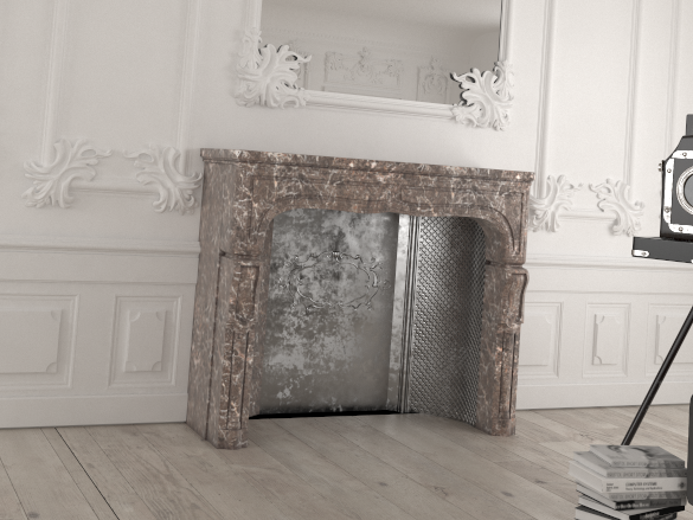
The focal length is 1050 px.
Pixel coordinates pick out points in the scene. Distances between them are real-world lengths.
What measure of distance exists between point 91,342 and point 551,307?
244 cm

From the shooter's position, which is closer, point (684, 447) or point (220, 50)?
point (220, 50)

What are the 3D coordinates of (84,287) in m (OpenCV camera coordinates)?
(-1.14, 0.12, 4.60)

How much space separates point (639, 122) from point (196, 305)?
2711mm

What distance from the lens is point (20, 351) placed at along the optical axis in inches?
177

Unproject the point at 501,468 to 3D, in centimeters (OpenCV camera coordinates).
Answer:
(64, 85, 452)

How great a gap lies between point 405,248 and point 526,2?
1452 millimetres

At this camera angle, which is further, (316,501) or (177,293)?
(177,293)

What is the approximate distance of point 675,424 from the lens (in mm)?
5607

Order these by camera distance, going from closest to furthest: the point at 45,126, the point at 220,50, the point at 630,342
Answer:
the point at 45,126 < the point at 220,50 < the point at 630,342

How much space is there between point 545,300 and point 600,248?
45 cm

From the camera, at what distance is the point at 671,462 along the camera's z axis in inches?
134

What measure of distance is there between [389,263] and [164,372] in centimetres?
127

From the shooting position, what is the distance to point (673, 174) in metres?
3.95

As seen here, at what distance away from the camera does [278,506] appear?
3817 millimetres

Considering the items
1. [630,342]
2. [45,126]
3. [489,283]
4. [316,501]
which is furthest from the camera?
[630,342]

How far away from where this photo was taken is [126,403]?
15.5 ft

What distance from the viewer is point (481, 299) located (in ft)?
16.9

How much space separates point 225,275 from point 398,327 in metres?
1.24

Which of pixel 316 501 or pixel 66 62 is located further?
pixel 66 62

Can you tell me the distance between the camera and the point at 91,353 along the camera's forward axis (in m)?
4.65

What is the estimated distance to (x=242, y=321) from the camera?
175 inches

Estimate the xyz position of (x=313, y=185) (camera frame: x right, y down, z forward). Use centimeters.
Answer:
(-14, -32, 451)
